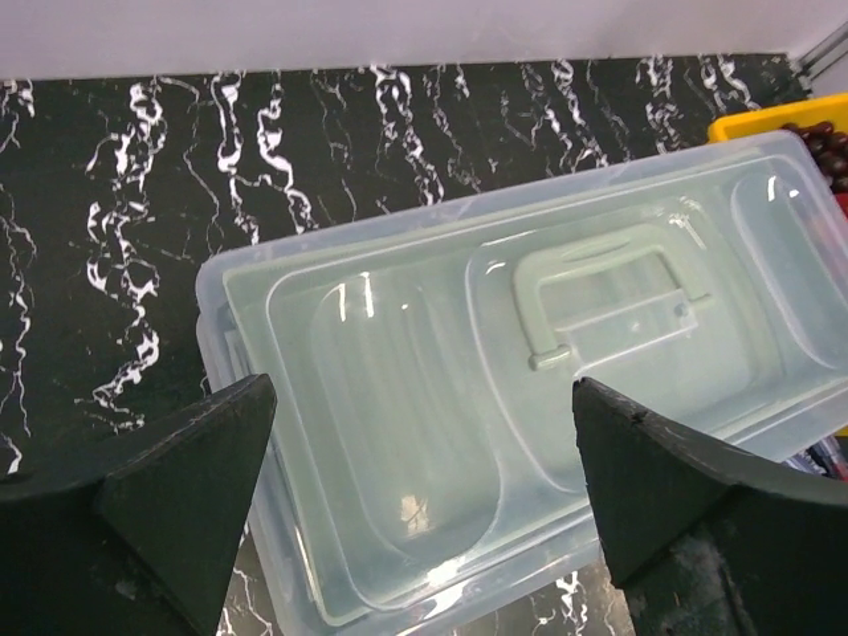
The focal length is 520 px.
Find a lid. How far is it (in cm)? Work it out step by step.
Position in the image: (422, 338)
Endpoints: (501, 191), (585, 560)
Span in pixels = √((585 − 501)² + (560 − 191)²) = 378 px
Physical span ≈ 18.8 cm
Distance from the camera = focal length × physical span / span in pixels = 520 × 18.8 / 378 = 25.9 cm
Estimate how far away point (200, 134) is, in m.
0.473
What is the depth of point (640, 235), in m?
0.293
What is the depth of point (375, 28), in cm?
49.5
